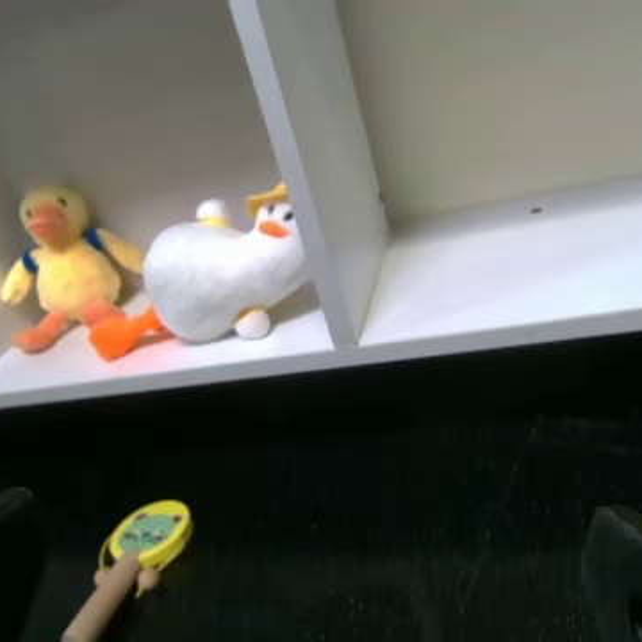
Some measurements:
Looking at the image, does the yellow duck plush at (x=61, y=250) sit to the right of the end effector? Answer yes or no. no
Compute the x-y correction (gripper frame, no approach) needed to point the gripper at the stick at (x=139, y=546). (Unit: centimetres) 11.0 centimeters left and 20.2 centimeters down in the gripper's frame.
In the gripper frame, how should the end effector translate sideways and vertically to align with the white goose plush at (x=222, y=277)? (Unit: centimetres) Aligning the claw with the white goose plush at (x=222, y=277) in the gripper's frame takes 6.5 centimeters left and 6.7 centimeters down.
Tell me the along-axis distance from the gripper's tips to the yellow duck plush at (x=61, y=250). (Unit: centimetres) 35.8 centimeters from the fingertips.
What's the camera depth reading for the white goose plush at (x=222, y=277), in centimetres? About 35.2 centimeters.
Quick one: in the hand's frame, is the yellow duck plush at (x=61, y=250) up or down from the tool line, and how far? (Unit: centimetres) The up/down move of the end effector in its own frame that lines it up with the yellow duck plush at (x=61, y=250) is 9.2 centimeters down.
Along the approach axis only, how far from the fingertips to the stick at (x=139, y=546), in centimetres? 16.4 centimeters.
